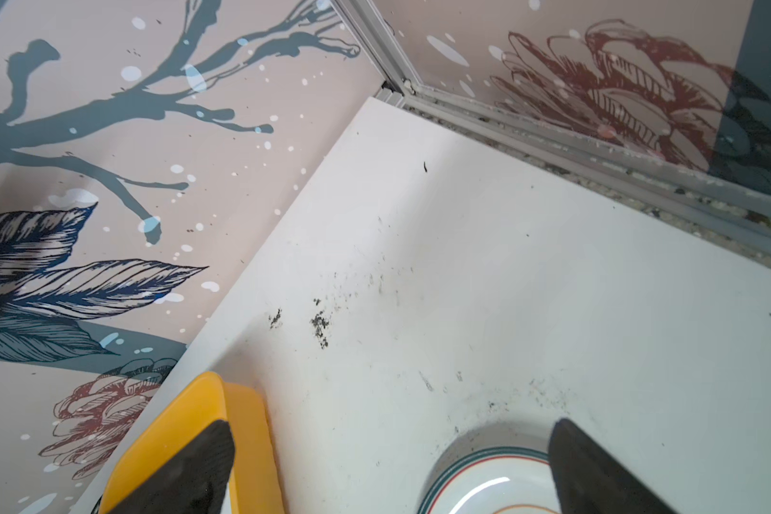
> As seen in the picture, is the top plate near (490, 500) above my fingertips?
No.
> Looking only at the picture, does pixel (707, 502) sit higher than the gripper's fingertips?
No.
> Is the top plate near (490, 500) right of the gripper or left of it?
In the photo, the top plate near (490, 500) is found to the right of the gripper.
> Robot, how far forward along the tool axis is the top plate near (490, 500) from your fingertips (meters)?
Along where the gripper points, the separation between its tips and the top plate near (490, 500) is 0.075 m.
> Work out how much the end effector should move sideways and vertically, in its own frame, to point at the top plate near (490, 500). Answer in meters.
The alignment correction needed for the top plate near (490, 500) in the gripper's own frame is 0.073 m right and 0.171 m down.
